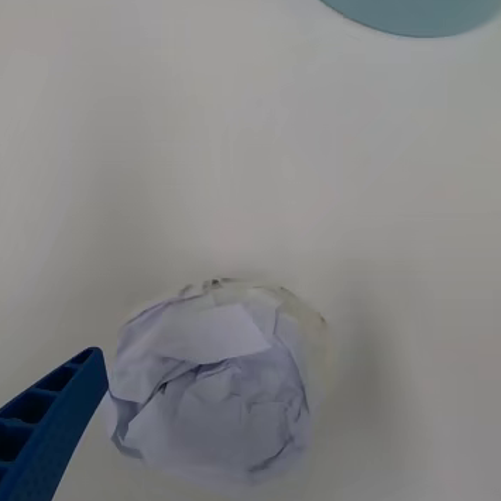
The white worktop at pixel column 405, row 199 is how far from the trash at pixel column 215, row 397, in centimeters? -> 15
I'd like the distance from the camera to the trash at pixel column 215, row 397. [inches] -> 6
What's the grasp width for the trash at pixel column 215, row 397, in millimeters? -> 64
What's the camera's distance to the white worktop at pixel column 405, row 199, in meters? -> 0.27
